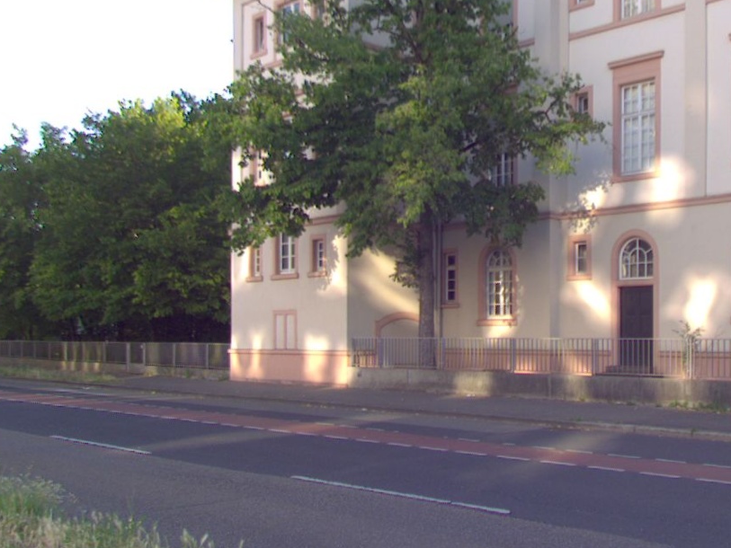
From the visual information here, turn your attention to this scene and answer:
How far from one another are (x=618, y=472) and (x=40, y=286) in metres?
31.5

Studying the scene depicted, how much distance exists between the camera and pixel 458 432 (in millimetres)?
15185

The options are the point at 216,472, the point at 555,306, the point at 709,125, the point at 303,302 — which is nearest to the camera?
the point at 216,472

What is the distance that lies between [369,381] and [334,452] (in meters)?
12.5

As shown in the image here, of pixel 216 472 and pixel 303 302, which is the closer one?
pixel 216 472

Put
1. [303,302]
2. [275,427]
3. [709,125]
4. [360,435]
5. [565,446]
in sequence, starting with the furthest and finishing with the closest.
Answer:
[303,302], [709,125], [275,427], [360,435], [565,446]

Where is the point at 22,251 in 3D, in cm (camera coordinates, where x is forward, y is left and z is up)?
(4078, 1470, 92)

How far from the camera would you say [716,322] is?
21234 mm

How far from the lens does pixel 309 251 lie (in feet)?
87.9

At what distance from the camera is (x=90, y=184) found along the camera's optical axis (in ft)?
117

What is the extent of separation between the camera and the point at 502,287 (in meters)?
26.3

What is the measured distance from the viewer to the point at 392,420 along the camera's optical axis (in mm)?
17667

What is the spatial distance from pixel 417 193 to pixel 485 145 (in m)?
3.95

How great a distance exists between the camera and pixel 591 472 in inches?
392

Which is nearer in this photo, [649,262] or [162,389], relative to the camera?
[649,262]

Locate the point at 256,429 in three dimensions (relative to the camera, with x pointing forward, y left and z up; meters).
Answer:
(15.73, 1.86, -2.63)

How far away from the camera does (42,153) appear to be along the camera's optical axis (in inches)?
1674

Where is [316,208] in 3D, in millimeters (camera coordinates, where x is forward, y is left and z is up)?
(26724, 1402, 1828)

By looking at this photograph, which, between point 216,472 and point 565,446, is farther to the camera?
point 565,446

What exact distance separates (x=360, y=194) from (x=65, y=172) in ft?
66.5

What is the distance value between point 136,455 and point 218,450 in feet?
3.66

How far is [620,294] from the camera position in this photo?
23.6 metres

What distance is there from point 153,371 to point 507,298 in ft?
48.1
